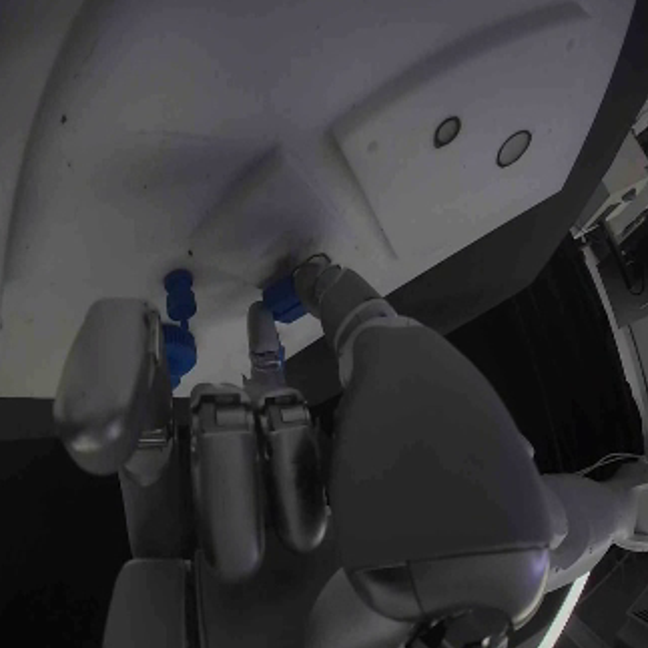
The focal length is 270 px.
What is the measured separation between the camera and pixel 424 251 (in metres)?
0.178

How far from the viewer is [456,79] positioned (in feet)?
0.242

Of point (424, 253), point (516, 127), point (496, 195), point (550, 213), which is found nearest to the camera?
point (516, 127)

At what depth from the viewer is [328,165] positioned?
0.102m

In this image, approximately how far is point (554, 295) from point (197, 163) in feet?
5.040

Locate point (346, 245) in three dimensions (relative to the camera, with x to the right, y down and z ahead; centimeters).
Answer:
(1.1, -3.3, 13.9)

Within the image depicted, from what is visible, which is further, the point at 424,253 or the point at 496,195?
the point at 424,253

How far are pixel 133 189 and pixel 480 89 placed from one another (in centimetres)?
12.6

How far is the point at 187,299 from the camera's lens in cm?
11.4

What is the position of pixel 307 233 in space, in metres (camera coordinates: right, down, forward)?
(-0.007, -0.033, 0.120)

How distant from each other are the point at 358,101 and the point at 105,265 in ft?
0.360

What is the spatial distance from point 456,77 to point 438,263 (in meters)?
0.166

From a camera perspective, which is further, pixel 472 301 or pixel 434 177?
pixel 472 301

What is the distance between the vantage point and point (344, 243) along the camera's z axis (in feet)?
0.451

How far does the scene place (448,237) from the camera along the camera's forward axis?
179mm

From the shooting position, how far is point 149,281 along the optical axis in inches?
4.38

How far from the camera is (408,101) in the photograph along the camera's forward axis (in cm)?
7.9

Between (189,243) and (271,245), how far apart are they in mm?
36

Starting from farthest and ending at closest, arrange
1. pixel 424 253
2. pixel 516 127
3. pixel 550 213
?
pixel 550 213 > pixel 424 253 > pixel 516 127

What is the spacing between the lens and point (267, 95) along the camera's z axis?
71 mm

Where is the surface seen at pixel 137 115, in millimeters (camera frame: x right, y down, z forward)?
(-52, -48, 57)

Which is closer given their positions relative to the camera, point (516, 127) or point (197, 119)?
point (197, 119)

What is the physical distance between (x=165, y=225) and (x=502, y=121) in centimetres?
14.5
